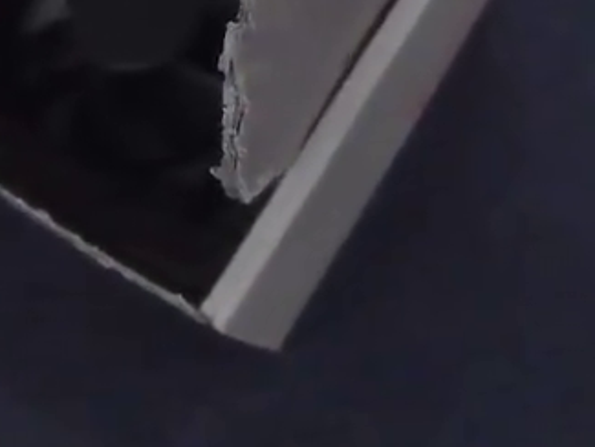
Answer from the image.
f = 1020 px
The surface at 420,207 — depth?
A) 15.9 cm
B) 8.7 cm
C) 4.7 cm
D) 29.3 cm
D
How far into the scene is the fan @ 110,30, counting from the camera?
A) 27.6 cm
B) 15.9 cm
A
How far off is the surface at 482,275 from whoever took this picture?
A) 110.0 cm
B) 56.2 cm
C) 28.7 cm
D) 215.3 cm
C
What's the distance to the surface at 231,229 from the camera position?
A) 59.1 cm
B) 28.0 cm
B
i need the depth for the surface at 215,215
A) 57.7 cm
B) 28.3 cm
B
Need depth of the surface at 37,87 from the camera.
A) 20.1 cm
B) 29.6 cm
B
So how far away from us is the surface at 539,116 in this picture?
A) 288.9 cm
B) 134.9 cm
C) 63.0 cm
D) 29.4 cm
D
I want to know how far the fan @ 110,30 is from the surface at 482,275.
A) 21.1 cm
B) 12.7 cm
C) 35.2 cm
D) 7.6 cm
B
